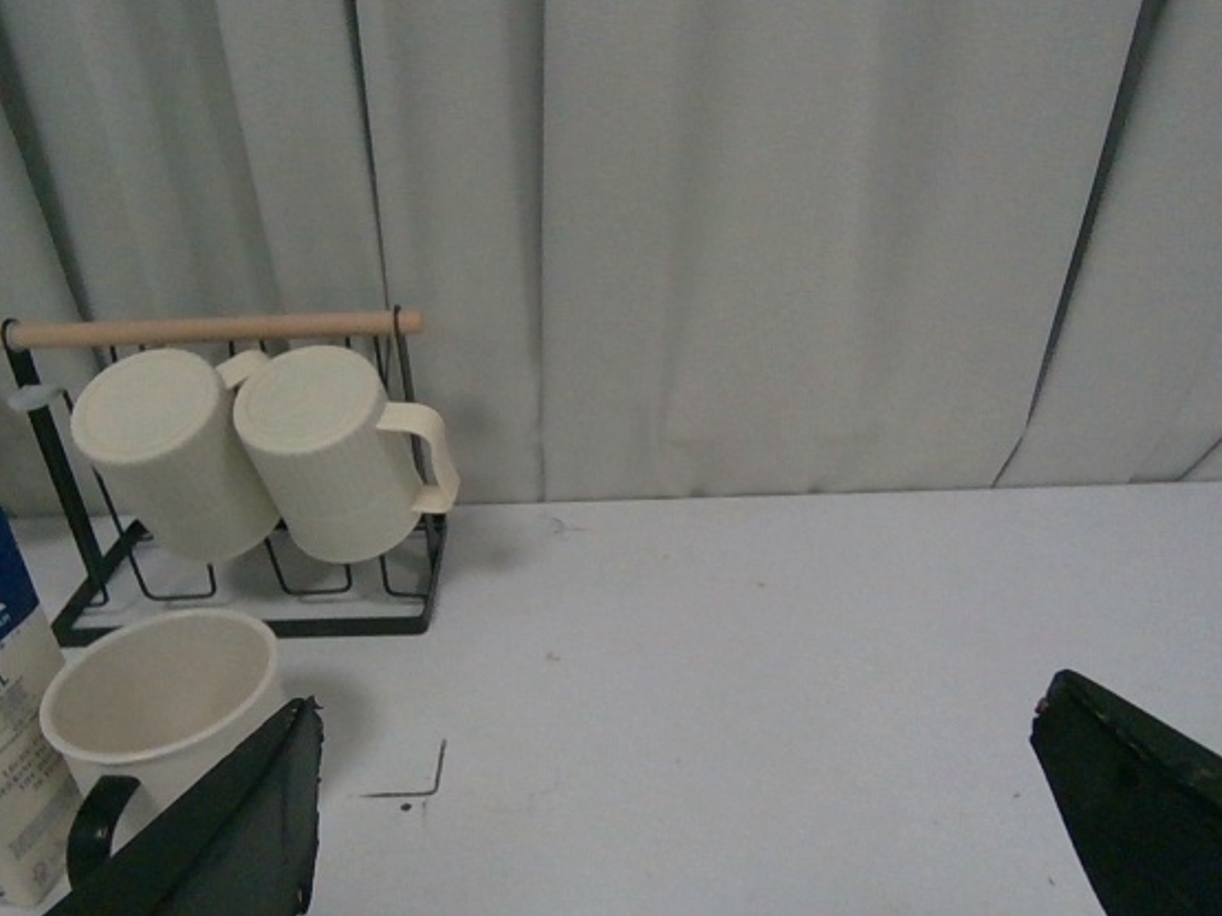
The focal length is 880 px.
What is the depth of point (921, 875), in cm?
37.9
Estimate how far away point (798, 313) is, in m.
0.56
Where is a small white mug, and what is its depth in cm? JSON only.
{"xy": [170, 692], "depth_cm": 41.0}
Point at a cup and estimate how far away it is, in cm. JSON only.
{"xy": [322, 434], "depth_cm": 42.7}
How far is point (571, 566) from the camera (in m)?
0.59
